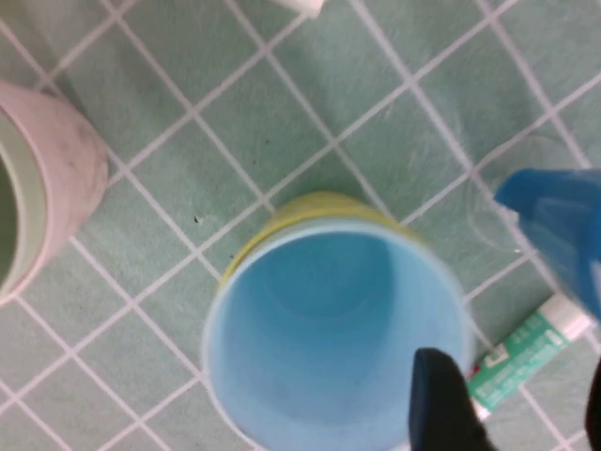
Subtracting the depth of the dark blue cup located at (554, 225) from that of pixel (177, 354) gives 4 inches.
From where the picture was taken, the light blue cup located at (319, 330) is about 10 inches away.
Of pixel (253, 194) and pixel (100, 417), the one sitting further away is pixel (100, 417).
